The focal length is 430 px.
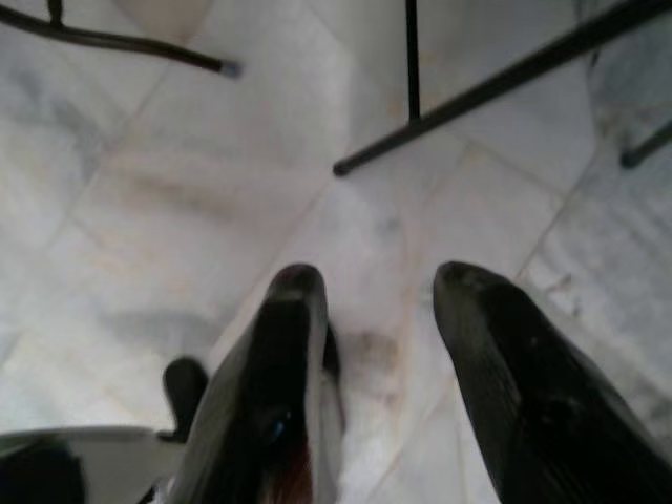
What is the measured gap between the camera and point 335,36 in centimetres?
68.8

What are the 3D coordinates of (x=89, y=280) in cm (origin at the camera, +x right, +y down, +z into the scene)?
(-40.1, 5.1, 68.3)

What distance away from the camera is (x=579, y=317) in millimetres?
650

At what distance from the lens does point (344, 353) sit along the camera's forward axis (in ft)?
2.159

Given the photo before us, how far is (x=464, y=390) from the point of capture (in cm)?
8.7

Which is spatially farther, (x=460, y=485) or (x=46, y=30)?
(x=460, y=485)

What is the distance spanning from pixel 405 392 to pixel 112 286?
49.3 centimetres

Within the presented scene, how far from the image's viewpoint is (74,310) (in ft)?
2.237

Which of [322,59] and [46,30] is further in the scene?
[322,59]

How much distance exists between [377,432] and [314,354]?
0.632 metres

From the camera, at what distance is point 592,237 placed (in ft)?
2.148

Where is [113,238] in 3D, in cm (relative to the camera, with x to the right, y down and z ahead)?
(-36.3, -1.6, 68.5)

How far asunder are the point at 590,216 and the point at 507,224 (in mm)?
129

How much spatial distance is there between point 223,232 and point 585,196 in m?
0.570

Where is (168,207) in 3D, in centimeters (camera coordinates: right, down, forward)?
(-27.3, -6.7, 68.3)

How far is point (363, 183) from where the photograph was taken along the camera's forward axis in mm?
669

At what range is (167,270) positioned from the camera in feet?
2.219

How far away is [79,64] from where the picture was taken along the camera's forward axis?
70.9 cm

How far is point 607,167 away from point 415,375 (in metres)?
0.440

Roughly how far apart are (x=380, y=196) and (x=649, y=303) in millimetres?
440
